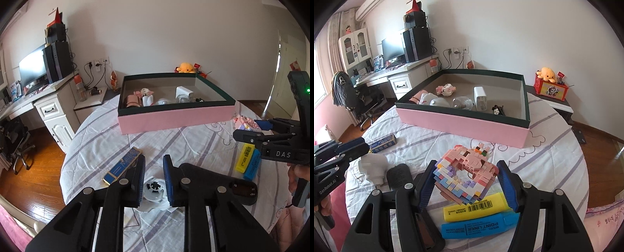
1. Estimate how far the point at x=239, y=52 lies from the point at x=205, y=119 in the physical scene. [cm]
191.0 centimetres
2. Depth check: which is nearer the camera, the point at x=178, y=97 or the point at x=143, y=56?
the point at x=178, y=97
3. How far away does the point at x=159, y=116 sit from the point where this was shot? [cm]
23.5 centimetres
